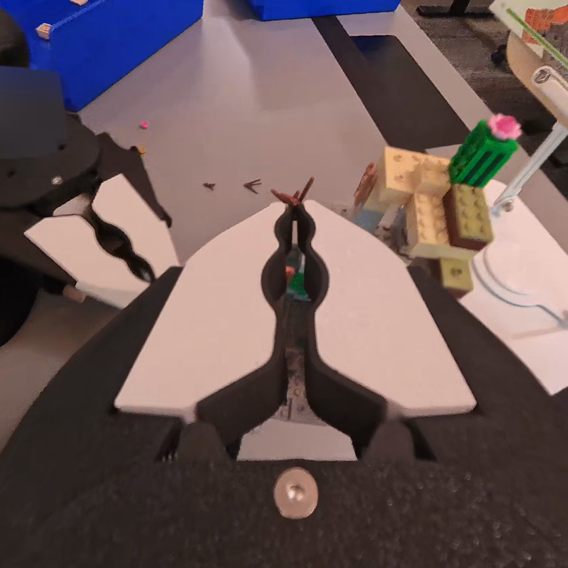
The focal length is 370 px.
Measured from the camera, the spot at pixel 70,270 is 21.2 cm away.
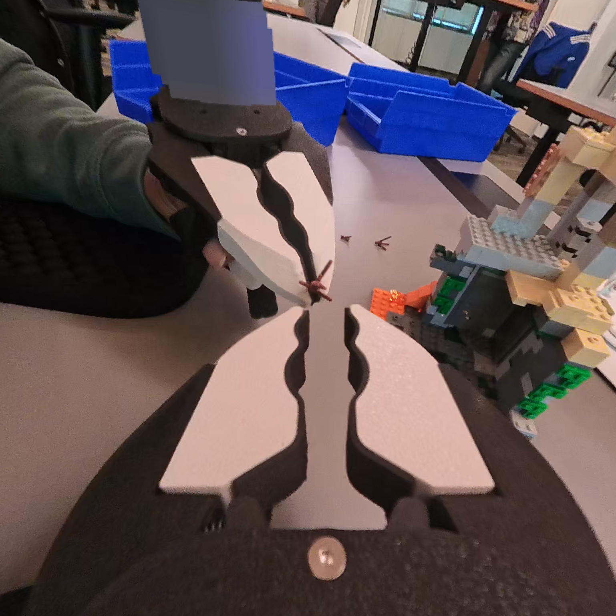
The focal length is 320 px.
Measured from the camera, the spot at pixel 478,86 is 343.1 cm away.
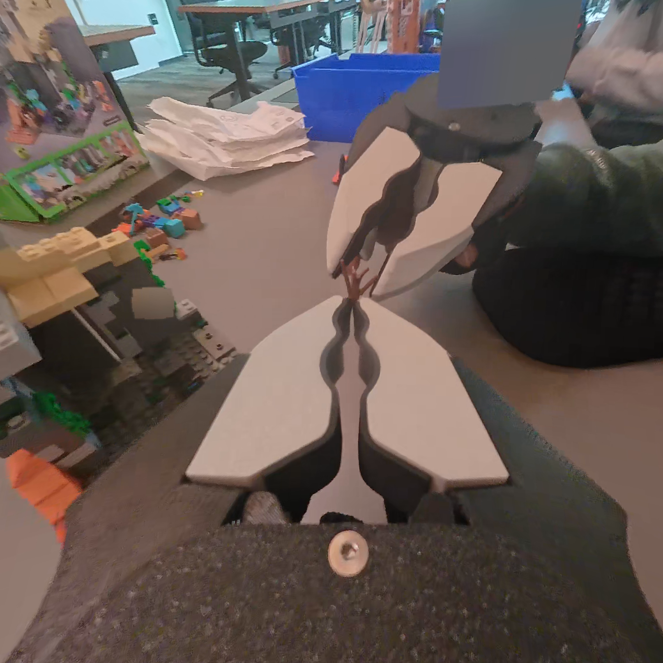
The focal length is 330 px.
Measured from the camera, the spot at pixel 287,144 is 51.9 cm away.
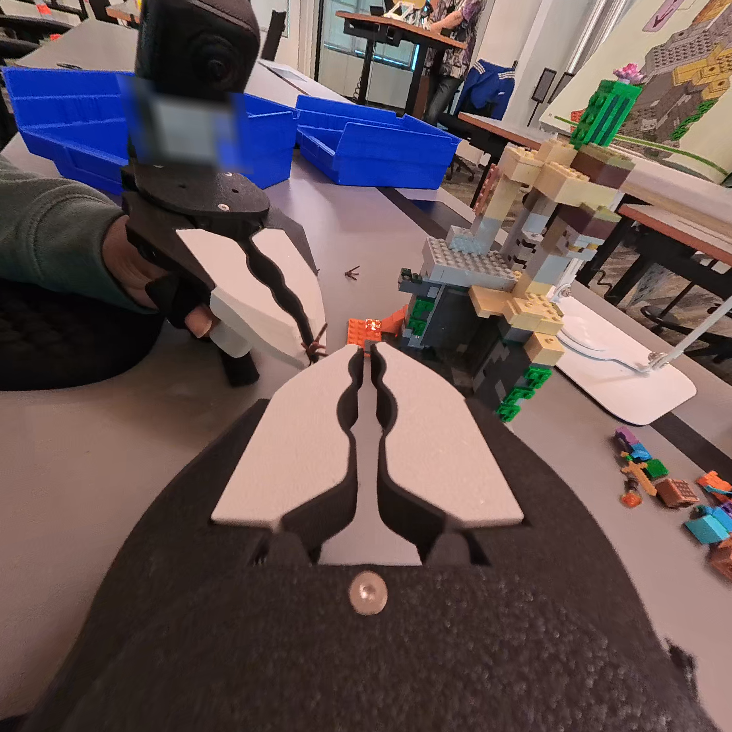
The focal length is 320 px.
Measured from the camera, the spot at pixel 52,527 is 15.7 cm away.
